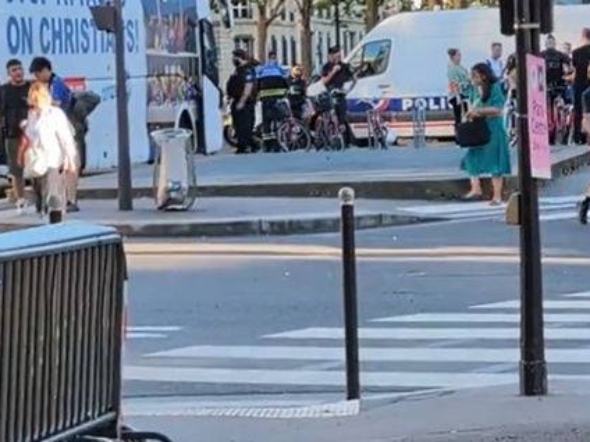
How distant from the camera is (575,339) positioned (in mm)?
13677

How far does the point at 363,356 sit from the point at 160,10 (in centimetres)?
1946

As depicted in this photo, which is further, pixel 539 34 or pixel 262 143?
pixel 262 143

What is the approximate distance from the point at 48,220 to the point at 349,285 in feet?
33.7

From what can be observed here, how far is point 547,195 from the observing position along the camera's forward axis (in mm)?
25774

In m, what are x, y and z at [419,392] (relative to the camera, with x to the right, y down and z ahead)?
(0.75, 1.03, 11.67)

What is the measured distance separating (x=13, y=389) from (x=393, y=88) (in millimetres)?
31215

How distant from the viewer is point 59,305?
8180 mm

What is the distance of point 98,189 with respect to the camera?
2597 cm

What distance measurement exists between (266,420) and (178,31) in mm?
22654

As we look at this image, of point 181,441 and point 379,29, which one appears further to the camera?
point 379,29

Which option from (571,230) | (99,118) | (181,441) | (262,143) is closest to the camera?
(181,441)

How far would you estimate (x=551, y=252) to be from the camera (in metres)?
19.3

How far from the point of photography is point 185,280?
17530mm

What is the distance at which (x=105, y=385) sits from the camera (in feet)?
29.0

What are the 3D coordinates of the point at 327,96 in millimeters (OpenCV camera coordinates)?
(609, -2320, 36051)

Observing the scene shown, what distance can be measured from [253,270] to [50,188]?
4617mm

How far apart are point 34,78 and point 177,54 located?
9.03 meters

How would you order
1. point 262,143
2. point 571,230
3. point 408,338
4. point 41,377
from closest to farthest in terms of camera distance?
point 41,377
point 408,338
point 571,230
point 262,143

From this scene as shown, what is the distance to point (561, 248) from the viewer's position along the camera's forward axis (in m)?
19.6

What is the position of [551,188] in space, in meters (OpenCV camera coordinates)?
(3.53, -0.45, 26.68)

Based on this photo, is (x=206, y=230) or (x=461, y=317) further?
(x=206, y=230)

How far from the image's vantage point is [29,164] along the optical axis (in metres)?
21.9
